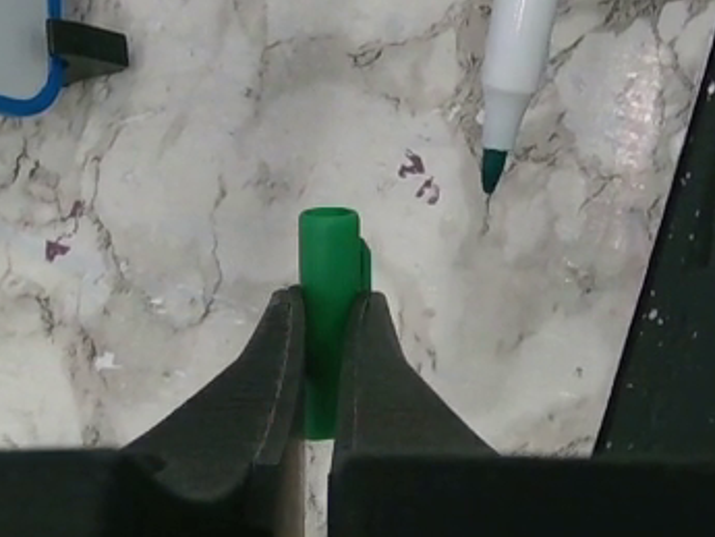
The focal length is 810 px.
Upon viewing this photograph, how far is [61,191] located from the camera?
303mm

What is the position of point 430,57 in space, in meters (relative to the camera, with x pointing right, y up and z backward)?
(0.027, 0.080, -0.301)

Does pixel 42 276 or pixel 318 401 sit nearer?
pixel 318 401

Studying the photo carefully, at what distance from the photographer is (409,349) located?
29.5cm

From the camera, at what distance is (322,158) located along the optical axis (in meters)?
0.300

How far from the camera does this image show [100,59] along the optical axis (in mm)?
285

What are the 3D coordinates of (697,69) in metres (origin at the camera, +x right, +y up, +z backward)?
(0.128, 0.075, -0.297)

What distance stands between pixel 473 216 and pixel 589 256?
4.4cm

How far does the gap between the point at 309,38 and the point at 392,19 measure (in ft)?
0.106

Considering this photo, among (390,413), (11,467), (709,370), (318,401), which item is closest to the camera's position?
(11,467)

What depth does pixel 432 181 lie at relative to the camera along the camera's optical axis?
0.978ft

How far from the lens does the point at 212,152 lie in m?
0.302

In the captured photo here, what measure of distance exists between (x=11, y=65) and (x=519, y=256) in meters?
0.187

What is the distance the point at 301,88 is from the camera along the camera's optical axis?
30.2 cm

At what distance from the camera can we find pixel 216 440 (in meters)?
0.083

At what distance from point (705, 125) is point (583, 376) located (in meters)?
0.104

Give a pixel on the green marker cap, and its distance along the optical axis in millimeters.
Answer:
[326,293], 142 millimeters

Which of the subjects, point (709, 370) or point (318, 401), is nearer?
point (318, 401)
